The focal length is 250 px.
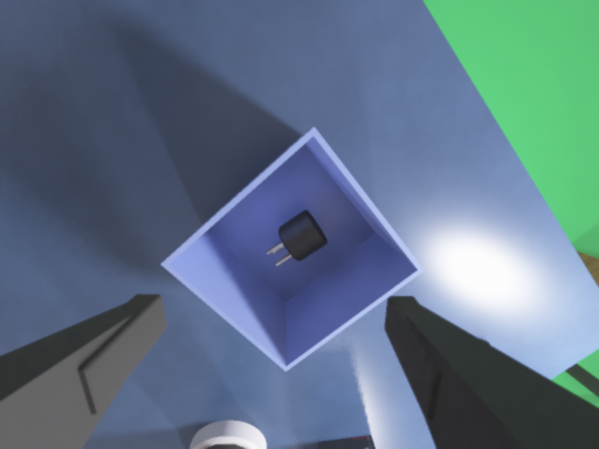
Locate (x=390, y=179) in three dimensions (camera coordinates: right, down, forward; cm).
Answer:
(8.0, -4.0, 21.9)

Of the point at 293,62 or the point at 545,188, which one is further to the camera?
the point at 545,188

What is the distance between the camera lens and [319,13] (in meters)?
0.18

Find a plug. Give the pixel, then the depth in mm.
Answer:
(300, 237), 188 mm

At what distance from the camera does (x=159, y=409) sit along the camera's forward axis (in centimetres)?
27.8

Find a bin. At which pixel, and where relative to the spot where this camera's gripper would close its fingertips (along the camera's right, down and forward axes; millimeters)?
(293,289), offset (2, 33, 157)

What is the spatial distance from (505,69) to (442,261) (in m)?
1.20

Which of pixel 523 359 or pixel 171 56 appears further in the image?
pixel 523 359

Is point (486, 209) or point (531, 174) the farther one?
point (531, 174)

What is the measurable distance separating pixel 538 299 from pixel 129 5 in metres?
0.45

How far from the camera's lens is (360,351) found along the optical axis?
0.27m

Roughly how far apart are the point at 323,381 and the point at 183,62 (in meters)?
0.33

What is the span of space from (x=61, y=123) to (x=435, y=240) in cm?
33.1

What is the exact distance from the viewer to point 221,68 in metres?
0.19

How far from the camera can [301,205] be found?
21.7 cm

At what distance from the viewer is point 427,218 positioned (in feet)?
0.76

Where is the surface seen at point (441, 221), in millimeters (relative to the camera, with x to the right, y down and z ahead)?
(134, -3, 233)

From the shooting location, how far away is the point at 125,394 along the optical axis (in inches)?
10.57

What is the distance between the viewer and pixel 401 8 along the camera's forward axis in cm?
18.3
